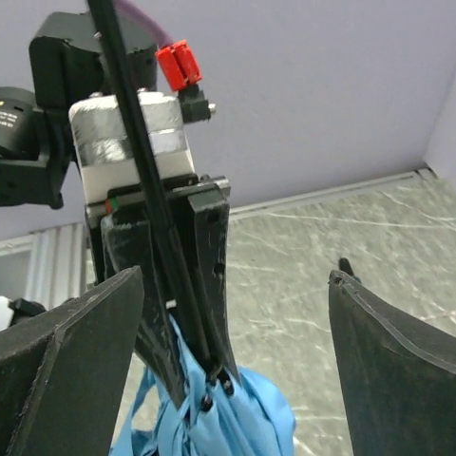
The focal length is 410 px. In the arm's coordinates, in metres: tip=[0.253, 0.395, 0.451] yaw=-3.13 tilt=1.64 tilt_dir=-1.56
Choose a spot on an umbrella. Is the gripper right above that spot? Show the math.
Umbrella: pixel (232, 420)
Going straight down, the gripper lands at: (248, 403)
Offset right in the picture ~ -0.008 m
Offset up in the picture ~ -0.012 m
Picture right, in the arm's axes = (cos(yaw), sin(yaw)) = (cos(-3.13), sin(-3.13)) = (-1.000, -0.012)
Picture up, in the arm's axes = (-sin(yaw), cos(yaw)) = (0.012, -1.000)
Move = offset right * picture right + offset up * picture up = -0.008 * (-1.000, -0.012) + (-0.012) * (0.012, -1.000) = (0.008, 0.012) m
Target = tip + move = (0.253, 0.395) + (0.008, 0.012) = (0.261, 0.407) m
Distance to move = sqrt(0.008**2 + 0.012**2) = 0.014 m
Lined up (within 0.02 m)? 0.014 < 0.02, so yes
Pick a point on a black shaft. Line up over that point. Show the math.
Black shaft: pixel (131, 114)
Going straight down, the gripper lands at: (248, 403)
Offset right in the picture ~ -0.037 m
Offset up in the picture ~ 0.049 m
Picture right, in the arm's axes = (cos(yaw), sin(yaw)) = (cos(-3.13), sin(-3.13)) = (-1.000, -0.012)
Picture up, in the arm's axes = (-sin(yaw), cos(yaw)) = (0.012, -1.000)
Move = offset right * picture right + offset up * picture up = -0.037 * (-1.000, -0.012) + 0.049 * (0.012, -1.000) = (0.038, -0.049) m
Target = tip + move = (0.253, 0.395) + (0.038, -0.049) = (0.291, 0.346) m
Distance to move = sqrt(0.038**2 + (-0.049)**2) = 0.062 m
Lined up to begin with (within 0.02 m)? 0.062 >= 0.02, so no
